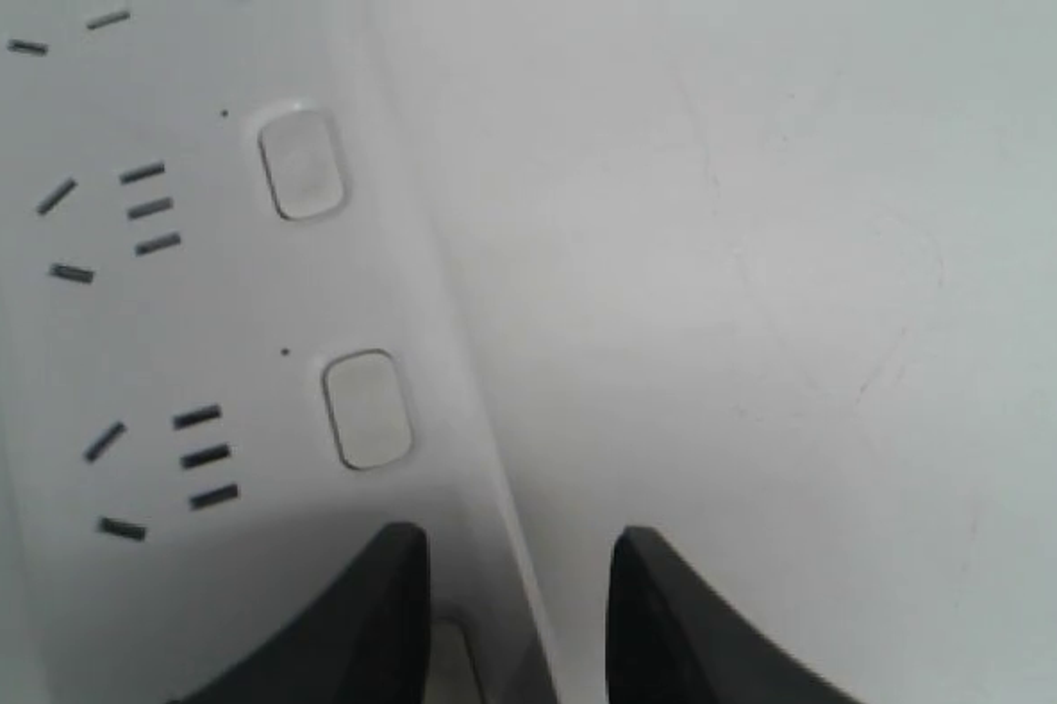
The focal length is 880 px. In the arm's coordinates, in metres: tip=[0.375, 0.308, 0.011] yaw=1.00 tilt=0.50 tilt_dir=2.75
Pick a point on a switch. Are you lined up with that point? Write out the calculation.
Switch: pixel (456, 688)
Spot straight below the gripper: (520, 635)
Error right in the picture ≈ -0.009 m
Error up in the picture ≈ -0.007 m
Picture right, in the arm's axes = (cos(yaw), sin(yaw)) = (cos(1.00), sin(1.00)) = (0.540, 0.841)
Picture up, in the arm's axes = (-sin(yaw), cos(yaw)) = (-0.841, 0.540)
Move = error right × picture right + error up × picture up = -0.009 × (0.540, 0.841) + (-0.007) × (-0.841, 0.540) = (0.001, -0.011) m
Target = tip + move = (0.375, 0.308) + (0.001, -0.011) = (0.376, 0.297) m
Length of the move = √(0.001² + (-0.011)²) = 0.011 m
Lined up (within 0.02 m)? 0.011 < 0.02, so yes
